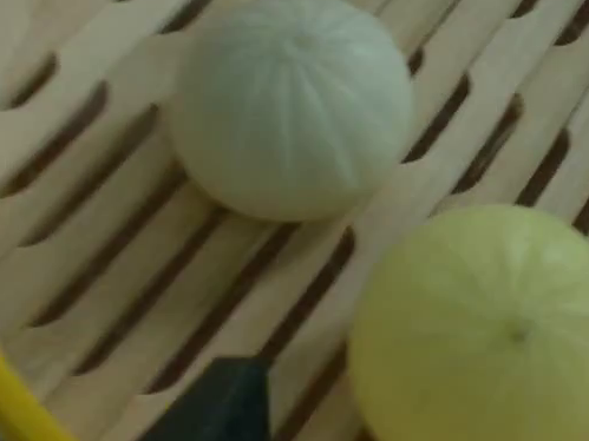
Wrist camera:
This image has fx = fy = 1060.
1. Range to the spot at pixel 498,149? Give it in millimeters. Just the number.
250
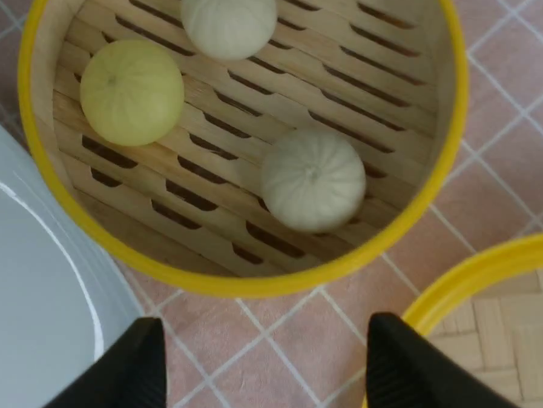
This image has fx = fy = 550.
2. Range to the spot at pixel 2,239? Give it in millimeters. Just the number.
312
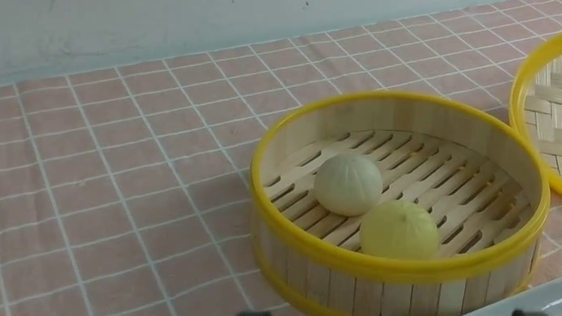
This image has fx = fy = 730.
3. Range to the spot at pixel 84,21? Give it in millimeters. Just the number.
774
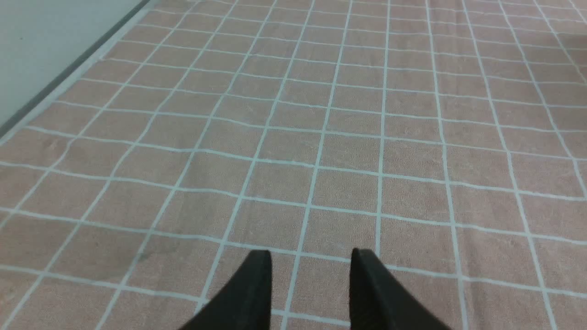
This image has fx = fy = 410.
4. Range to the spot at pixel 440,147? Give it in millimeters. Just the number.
329
